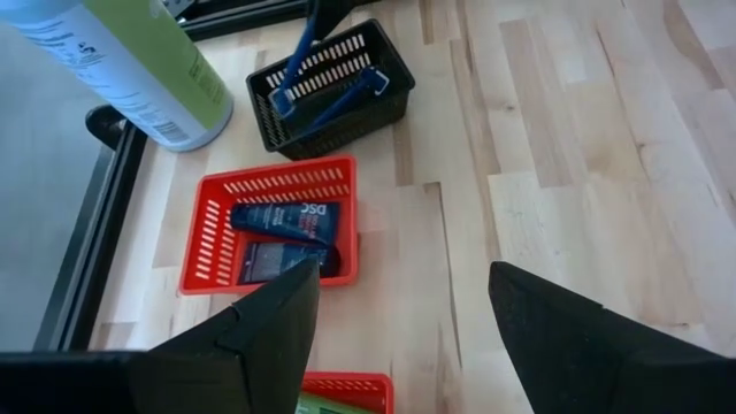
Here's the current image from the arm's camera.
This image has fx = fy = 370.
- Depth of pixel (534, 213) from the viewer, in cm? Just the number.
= 32.7
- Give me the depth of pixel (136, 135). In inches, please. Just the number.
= 18.2
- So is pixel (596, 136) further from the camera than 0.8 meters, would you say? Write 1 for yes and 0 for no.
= 0
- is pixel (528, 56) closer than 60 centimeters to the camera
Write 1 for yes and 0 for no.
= 1
